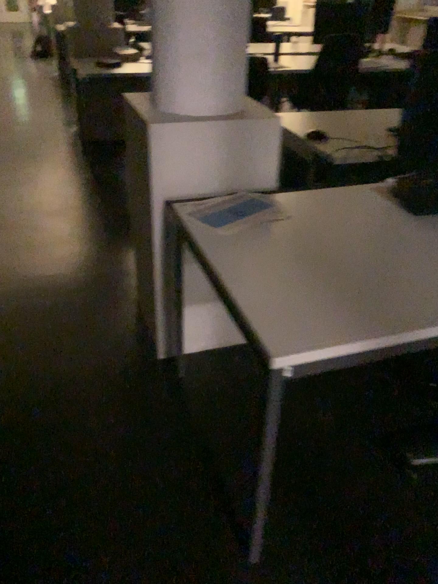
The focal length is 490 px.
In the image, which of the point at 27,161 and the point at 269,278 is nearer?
the point at 269,278

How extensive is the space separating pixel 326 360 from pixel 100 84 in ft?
10.9

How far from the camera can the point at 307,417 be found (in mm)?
1800

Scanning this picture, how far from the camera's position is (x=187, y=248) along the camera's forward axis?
54.6 inches

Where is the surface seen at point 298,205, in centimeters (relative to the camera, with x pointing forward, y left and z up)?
(161, -27, 27)

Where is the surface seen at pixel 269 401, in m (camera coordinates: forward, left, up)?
(1.06, -0.11, -0.25)

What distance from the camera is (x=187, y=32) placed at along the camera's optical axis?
1.51 m

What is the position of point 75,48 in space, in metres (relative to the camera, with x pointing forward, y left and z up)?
(4.21, 1.23, 2.05)

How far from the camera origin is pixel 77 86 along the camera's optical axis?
3.64 metres

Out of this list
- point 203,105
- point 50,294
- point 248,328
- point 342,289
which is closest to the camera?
point 248,328

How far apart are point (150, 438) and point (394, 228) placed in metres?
1.06

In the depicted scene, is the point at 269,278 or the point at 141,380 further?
the point at 141,380

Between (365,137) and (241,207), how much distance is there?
3.50 feet

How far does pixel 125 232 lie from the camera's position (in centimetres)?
302

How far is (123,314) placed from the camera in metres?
2.29

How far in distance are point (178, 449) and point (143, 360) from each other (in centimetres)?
49

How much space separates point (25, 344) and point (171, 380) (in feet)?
2.18

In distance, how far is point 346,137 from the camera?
233cm

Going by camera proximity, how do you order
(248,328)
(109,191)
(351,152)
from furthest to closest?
(109,191) > (351,152) > (248,328)

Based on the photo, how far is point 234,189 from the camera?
1.75 m

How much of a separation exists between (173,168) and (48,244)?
1504 mm

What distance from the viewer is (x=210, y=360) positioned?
2043 millimetres

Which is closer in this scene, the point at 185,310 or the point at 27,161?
the point at 185,310
